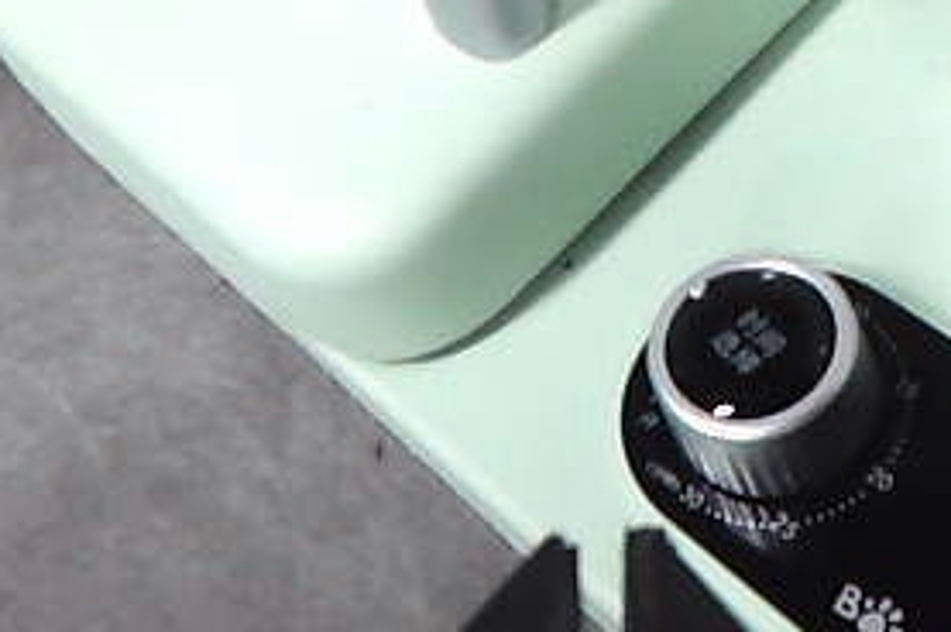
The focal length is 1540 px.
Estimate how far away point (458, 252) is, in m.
0.26
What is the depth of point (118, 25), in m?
0.30
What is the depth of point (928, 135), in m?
0.27
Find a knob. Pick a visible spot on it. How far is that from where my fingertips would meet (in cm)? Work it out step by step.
Where the fingertips would meet: pixel (606, 586), depth ≈ 12.3 cm
Knob: pixel (760, 365), depth ≈ 23.2 cm
Ahead = object depth − fingertip depth = 23.2 − 12.3 = 10.9 cm
Right of the fingertips ≈ 2.4 cm
Down from the fingertips ≈ -0.7 cm
Straight-line distance = √(ahead² + right² + down²) = √(10.9² + 2.4² + (-0.7)²) = 11.2 cm
